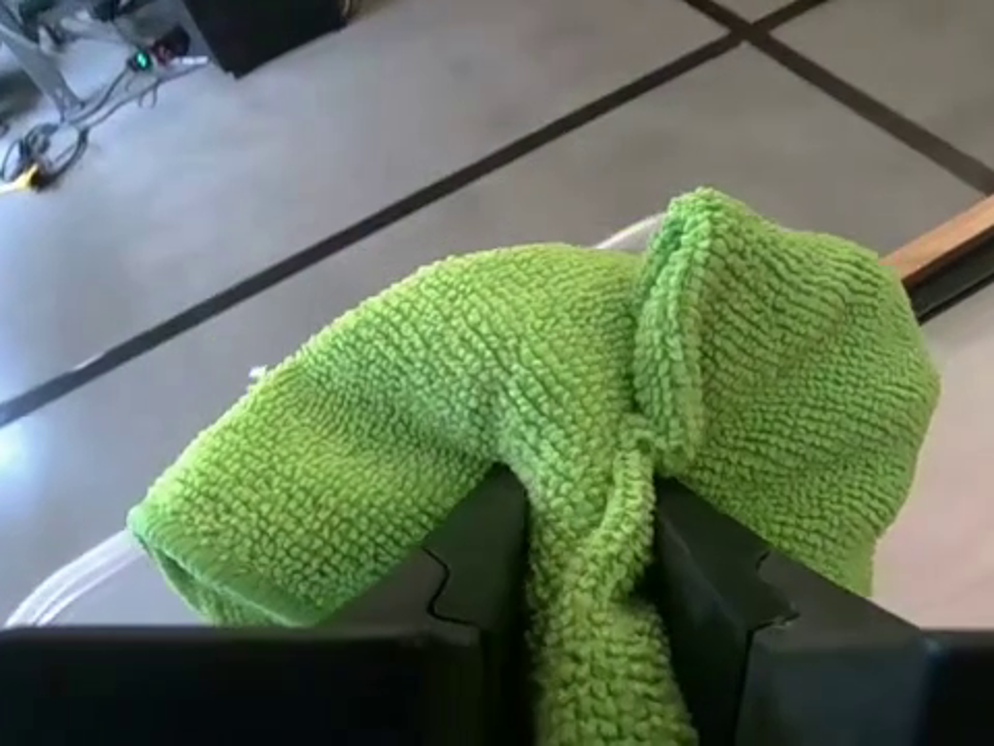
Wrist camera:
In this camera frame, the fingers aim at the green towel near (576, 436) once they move up.
